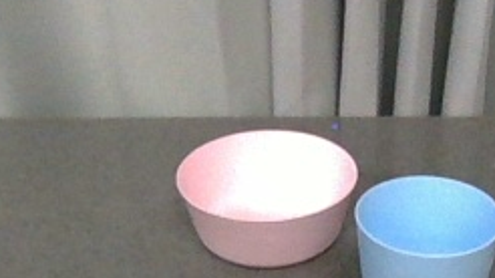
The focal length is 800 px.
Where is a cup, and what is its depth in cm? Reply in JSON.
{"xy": [427, 228], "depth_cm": 46.0}
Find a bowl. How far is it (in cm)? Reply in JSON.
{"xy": [266, 194], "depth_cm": 59.1}
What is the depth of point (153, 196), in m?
0.608
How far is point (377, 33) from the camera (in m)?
0.673
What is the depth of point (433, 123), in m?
0.711
